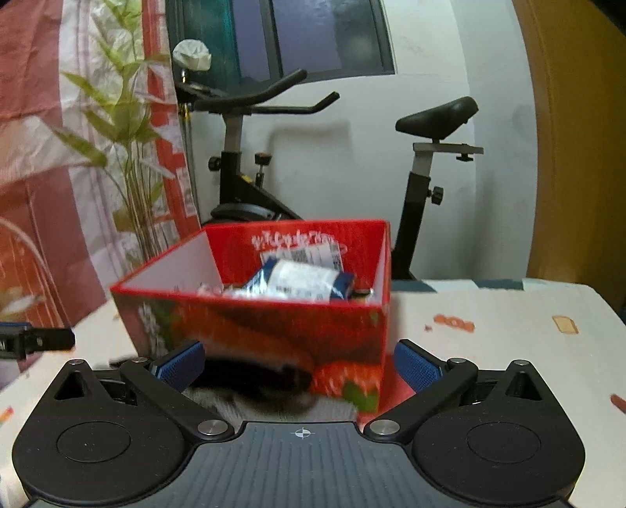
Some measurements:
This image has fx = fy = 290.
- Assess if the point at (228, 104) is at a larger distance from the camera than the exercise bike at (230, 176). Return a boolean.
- false
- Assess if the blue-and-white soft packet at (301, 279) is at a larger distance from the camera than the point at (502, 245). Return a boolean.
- false
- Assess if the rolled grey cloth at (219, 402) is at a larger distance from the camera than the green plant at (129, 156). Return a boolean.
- false
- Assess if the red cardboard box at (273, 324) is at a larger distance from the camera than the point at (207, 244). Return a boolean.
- false
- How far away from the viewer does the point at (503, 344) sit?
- 29.2 centimeters
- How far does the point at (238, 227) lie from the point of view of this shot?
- 45.7 centimeters
